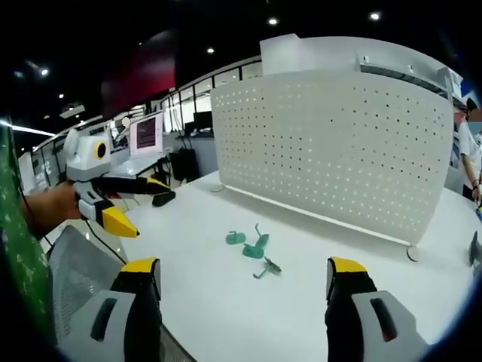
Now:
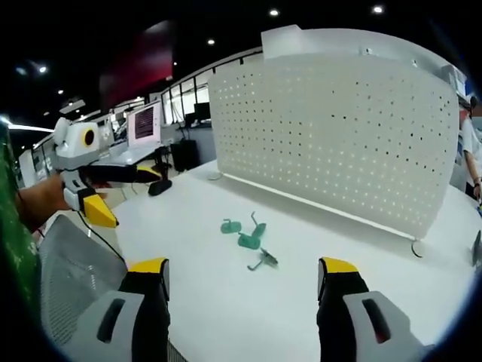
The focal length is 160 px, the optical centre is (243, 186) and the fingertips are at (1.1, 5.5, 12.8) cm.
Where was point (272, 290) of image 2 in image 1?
[276, 296]
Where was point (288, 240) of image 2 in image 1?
[290, 250]
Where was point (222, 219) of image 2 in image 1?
[228, 231]
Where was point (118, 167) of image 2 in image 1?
[128, 180]
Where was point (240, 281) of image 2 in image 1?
[244, 289]
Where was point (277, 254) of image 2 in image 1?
[280, 263]
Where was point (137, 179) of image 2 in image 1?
[148, 191]
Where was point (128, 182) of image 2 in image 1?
[137, 194]
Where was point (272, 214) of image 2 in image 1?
[274, 225]
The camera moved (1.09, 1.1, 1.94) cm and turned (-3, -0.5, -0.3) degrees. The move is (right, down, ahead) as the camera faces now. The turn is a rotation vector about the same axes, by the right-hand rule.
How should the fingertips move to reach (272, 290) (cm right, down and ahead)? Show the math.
Match in image 1: (276, 296)
Lens distortion: too large to triangulate
Estimated depth ≈ 20.5 cm
Right of the camera ≈ 4.4 cm
Down from the camera ≈ 16.0 cm
From the fingertips = (right, down, depth) − fingertips = (4.4, 16.0, 20.5) − (1.1, 5.5, 12.8) = (3.3, 10.5, 7.7) cm
Between the fingers? no
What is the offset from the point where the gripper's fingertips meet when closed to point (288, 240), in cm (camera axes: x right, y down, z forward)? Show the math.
Match in image 1: (290, 250)
Lens distortion: small
Without the rotation = (290, 250) rotated by (3, 0.5, 0.3) degrees = (290, 241)
Parallax in x = 290 − 288 = 2 px, too small to triangulate
Estimated depth ≈ 29.6 cm
Right of the camera ≈ 8.9 cm
Down from the camera ≈ 10.8 cm
From the fingertips = (right, down, depth) − fingertips = (8.9, 10.8, 29.6) − (1.1, 5.5, 12.8) = (7.8, 5.3, 16.8) cm
Between the fingers? no
